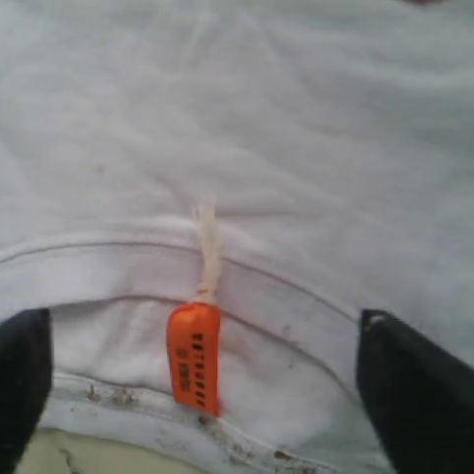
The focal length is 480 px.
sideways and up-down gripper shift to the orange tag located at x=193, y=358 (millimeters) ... 4 left, 10 down
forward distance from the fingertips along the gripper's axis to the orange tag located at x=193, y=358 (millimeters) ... 8
